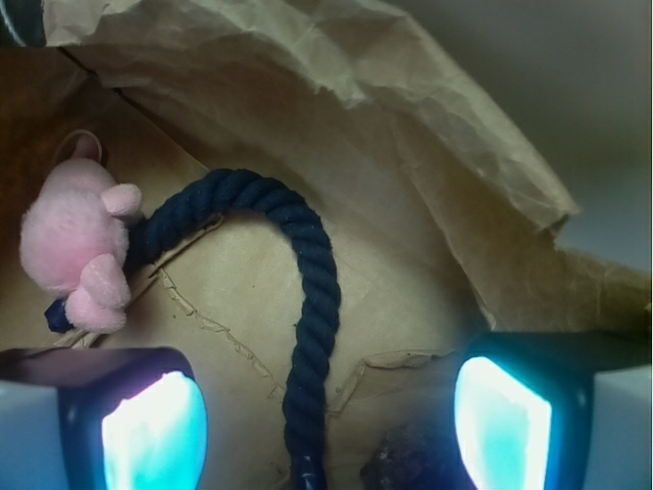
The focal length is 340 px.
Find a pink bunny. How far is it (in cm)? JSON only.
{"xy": [73, 235], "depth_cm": 11.6}
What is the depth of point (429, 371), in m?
0.140
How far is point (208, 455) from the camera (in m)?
0.143
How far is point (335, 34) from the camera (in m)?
0.080
